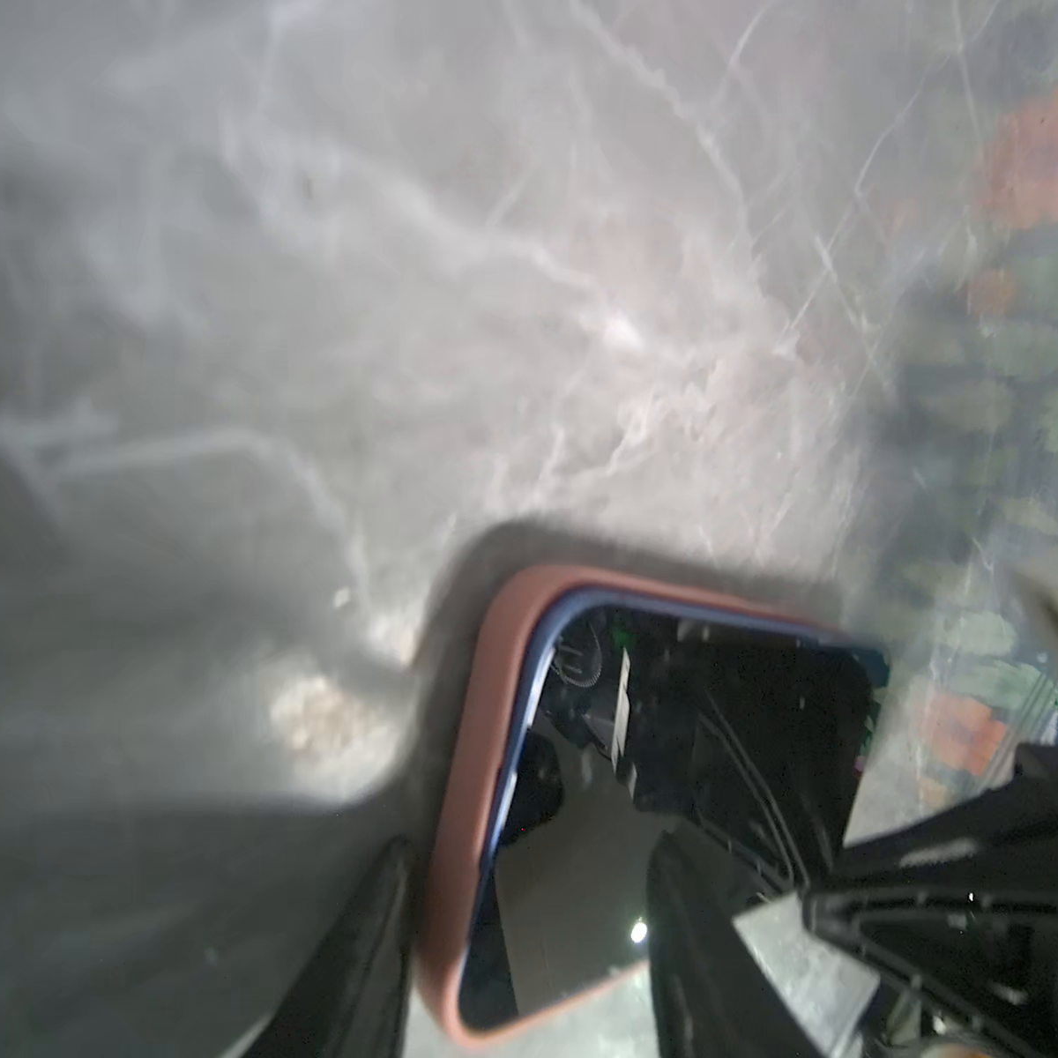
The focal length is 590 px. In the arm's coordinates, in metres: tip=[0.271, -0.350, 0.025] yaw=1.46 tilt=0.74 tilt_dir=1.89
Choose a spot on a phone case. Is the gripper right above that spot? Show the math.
Phone case: at (470, 733)
Spot straight below the gripper: (530, 874)
Error right in the picture ≈ -0.006 m
Error up in the picture ≈ 0.021 m
Picture right, in the arm's axes = (cos(yaw), sin(yaw)) = (cos(1.46), sin(1.46)) = (0.111, 0.994)
Picture up, in the arm's axes = (-sin(yaw), cos(yaw)) = (-0.994, 0.111)
Move = error right · picture right + error up · picture up = -0.006 · (0.111, 0.994) + 0.021 · (-0.994, 0.111) = (-0.022, -0.004) m
Goal = tip + move = (0.271, -0.350) + (-0.022, -0.004) = (0.249, -0.354) m
Length of the move = √((-0.022)² + (-0.004)²) = 0.022 m
Lined up (within 0.02 m)? 0.022 ≥ 0.02, so no
